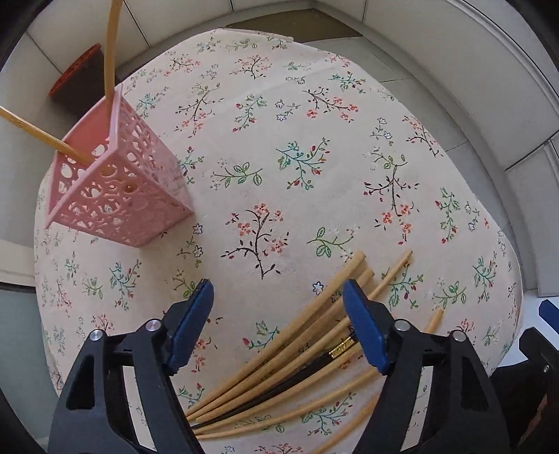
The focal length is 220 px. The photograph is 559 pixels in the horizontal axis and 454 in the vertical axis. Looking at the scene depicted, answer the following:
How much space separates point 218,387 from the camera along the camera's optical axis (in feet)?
0.447

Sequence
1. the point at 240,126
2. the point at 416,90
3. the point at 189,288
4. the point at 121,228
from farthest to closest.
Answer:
the point at 416,90 > the point at 240,126 > the point at 189,288 > the point at 121,228

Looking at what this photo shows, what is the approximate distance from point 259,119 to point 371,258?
0.159 meters

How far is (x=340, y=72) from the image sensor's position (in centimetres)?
19.9

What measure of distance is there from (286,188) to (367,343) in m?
0.128

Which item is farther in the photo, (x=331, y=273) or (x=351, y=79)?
(x=351, y=79)

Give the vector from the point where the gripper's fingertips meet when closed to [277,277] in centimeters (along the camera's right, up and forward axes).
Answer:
(-0.1, -0.2, 2.5)

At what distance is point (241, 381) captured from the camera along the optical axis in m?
0.136

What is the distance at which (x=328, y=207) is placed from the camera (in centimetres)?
16.4

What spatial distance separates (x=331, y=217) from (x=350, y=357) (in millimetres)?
112

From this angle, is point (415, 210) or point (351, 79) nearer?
point (415, 210)

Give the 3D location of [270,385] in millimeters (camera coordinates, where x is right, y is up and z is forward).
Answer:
(-6, -120, 133)

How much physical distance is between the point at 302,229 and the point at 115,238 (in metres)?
0.148

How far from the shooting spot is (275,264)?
158 millimetres

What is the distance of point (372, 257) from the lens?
0.503 ft

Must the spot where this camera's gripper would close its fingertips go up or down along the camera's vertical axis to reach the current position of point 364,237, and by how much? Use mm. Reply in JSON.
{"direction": "up", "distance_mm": 27}

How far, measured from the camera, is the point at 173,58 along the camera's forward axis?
217 mm

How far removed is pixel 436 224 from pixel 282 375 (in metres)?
0.179

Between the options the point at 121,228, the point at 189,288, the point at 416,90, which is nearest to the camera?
the point at 121,228

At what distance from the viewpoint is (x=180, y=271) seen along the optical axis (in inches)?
6.35

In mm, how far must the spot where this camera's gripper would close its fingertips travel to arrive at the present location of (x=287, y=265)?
28

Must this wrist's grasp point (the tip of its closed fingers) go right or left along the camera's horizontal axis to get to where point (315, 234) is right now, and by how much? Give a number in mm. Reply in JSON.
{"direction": "right", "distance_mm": 27}

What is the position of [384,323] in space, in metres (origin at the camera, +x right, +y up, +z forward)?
(0.043, -0.039, 0.074)

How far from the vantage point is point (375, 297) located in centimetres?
14.3

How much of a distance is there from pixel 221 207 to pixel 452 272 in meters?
0.211

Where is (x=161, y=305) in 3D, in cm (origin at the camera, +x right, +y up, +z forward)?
(-10.1, -6.6, 15.6)

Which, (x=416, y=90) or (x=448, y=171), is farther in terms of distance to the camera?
(x=416, y=90)
